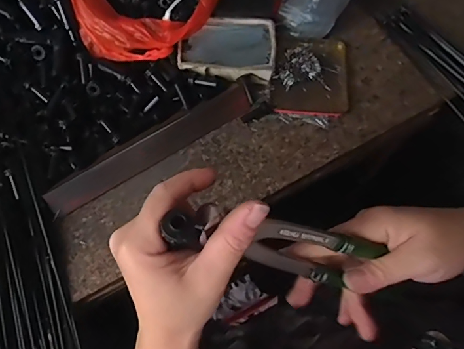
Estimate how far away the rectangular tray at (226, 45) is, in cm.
54.8
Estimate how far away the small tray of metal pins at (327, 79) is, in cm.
54.4
